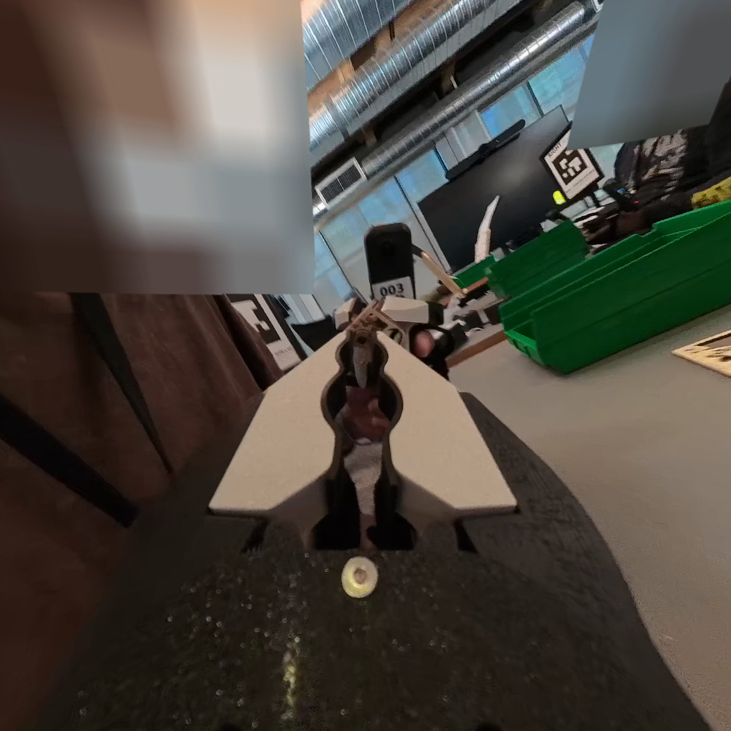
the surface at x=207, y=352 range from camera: 32cm
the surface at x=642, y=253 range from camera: 53cm
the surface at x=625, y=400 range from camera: 31cm
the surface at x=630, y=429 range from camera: 27cm
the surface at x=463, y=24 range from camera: 272cm
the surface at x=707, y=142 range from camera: 88cm
